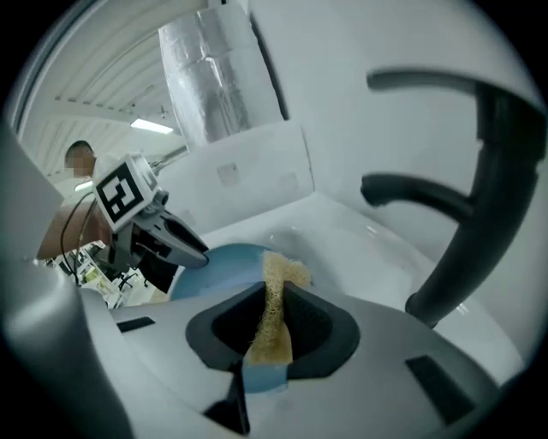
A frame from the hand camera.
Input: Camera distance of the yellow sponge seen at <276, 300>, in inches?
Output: 3.9 inches.
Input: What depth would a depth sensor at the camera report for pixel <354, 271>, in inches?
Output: 6.1 inches.
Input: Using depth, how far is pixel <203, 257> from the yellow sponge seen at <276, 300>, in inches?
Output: 5.6 inches.
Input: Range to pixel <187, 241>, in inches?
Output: 8.1 inches.
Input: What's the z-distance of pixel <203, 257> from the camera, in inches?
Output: 7.2 inches.
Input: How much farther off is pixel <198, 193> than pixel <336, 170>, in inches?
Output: 2.9 inches.
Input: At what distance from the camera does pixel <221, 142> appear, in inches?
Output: 12.7 inches.
